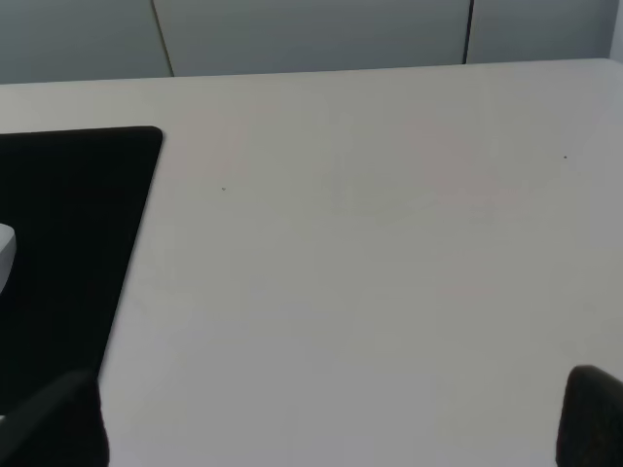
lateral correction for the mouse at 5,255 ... left
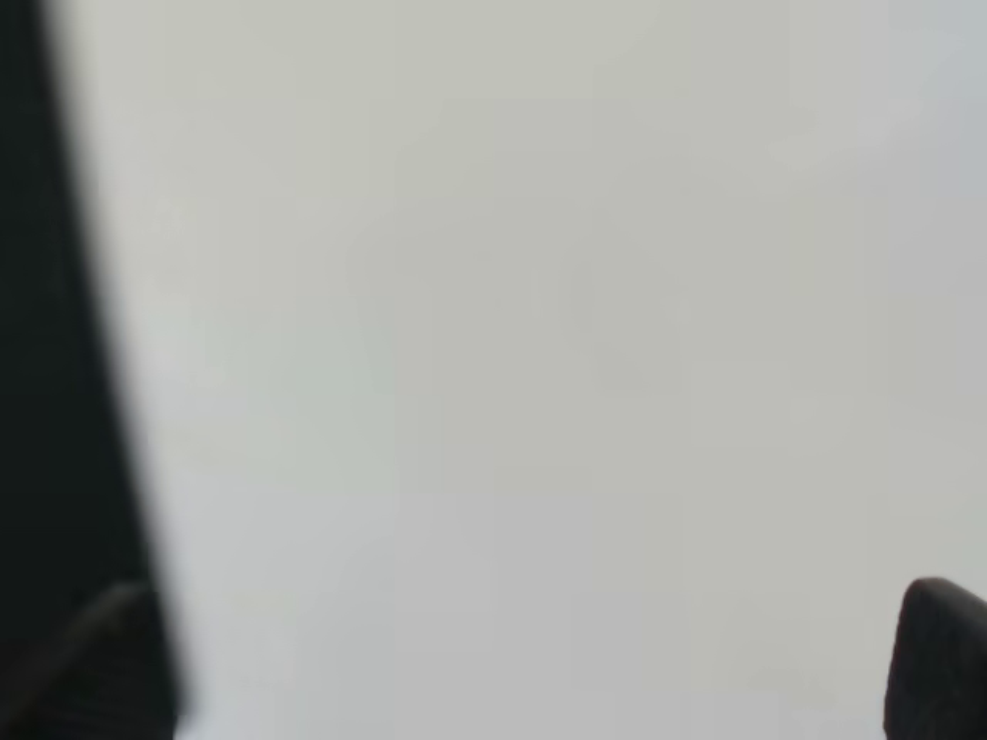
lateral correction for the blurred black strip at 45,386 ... left
